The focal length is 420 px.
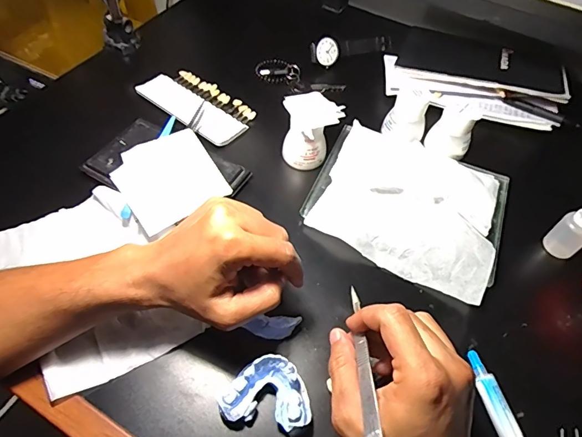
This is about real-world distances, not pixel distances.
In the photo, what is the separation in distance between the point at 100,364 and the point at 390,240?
28.4cm

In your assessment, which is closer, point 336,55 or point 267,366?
point 267,366

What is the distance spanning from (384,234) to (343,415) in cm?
19.9

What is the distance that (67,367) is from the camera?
13.08 inches

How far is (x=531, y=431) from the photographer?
333 millimetres

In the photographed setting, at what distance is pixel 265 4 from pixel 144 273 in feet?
1.933

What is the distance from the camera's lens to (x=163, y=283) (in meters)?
0.306

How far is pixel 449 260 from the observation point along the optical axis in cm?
40.2

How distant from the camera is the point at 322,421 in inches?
12.81

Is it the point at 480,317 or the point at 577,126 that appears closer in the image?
the point at 480,317

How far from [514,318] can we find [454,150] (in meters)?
0.200

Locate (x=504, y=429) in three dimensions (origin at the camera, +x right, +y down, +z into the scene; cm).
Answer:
(16.3, 16.1, 31.6)

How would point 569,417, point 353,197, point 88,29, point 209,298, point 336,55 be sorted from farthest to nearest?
point 88,29
point 336,55
point 353,197
point 569,417
point 209,298

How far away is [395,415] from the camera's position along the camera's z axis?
0.248m

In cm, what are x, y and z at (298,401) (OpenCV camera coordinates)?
(0.6, 13.7, 31.2)

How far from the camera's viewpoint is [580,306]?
1.318 feet

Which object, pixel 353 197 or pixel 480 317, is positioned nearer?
pixel 480 317

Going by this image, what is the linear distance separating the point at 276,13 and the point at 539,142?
482mm

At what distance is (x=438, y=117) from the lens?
0.493 meters

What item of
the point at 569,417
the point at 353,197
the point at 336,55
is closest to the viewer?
the point at 569,417

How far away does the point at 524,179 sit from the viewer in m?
0.507

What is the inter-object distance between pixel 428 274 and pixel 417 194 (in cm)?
9.1

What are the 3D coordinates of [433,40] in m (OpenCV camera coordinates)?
(0.208, -0.260, 0.608)
